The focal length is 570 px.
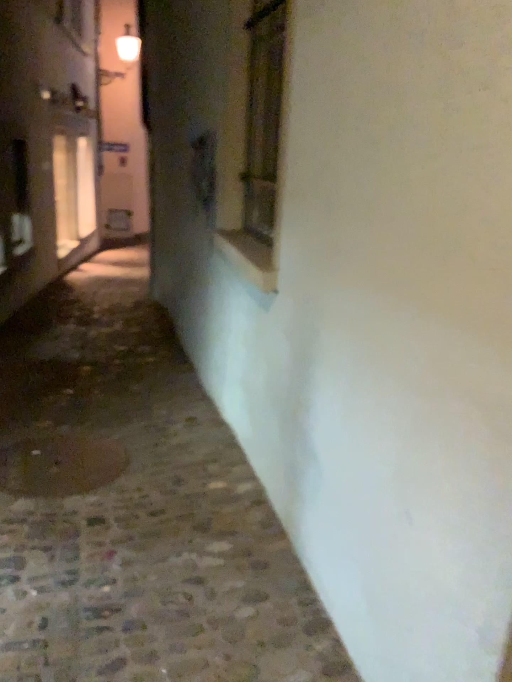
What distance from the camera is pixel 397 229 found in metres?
1.44

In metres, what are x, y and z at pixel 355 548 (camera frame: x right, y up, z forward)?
(0.30, -0.65, 1.72)

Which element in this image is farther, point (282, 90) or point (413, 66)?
point (282, 90)

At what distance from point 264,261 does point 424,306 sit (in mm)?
1665

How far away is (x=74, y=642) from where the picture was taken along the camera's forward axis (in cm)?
176

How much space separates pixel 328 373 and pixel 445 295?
80 cm

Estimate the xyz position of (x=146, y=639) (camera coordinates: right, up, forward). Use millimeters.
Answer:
(-338, -955, 1786)

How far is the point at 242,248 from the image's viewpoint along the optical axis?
3078 mm

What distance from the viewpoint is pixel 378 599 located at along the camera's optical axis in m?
1.55

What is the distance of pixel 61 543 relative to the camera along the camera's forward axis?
2229 mm

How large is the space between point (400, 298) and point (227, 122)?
2426 mm

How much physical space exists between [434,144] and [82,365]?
11.7 feet

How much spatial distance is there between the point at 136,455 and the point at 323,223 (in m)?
1.66

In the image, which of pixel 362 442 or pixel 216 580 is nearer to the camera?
pixel 362 442

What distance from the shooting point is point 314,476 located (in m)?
2.08

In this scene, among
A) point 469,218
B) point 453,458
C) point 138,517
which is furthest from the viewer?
point 138,517

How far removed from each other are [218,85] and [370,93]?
2795 mm

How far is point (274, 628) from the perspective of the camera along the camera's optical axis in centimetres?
182

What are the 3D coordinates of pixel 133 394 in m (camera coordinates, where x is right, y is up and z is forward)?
(-0.82, -0.41, 3.85)

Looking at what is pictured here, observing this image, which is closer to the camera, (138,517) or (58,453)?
(138,517)

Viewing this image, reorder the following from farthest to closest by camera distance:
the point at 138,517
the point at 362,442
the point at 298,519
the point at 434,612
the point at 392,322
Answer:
the point at 138,517 → the point at 298,519 → the point at 362,442 → the point at 392,322 → the point at 434,612

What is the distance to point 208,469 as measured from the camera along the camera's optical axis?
2854 millimetres

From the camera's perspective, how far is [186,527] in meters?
2.35
